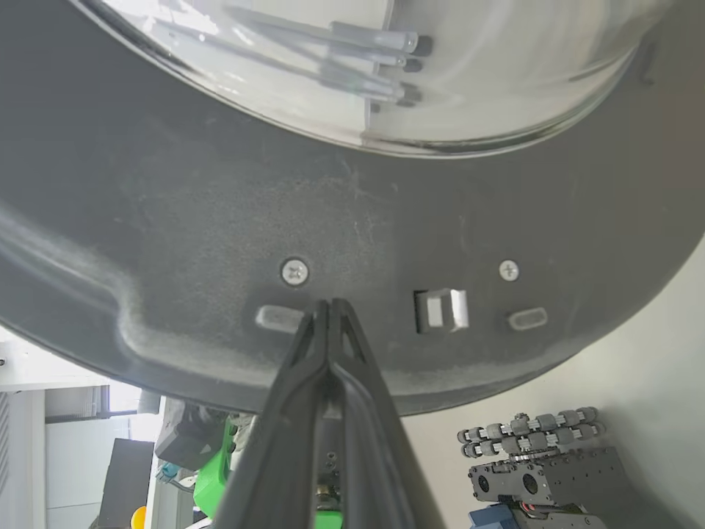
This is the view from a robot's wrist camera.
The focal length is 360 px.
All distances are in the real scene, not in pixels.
distance from the spot at (693, 474) to the spot at (699, 272) is roughly 8.8 in
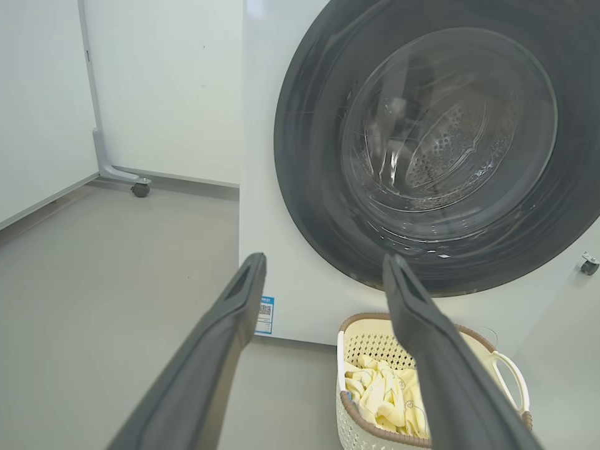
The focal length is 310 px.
distance from the spot at (57, 110) to the spot at (129, 92) is roughly 8.7 in
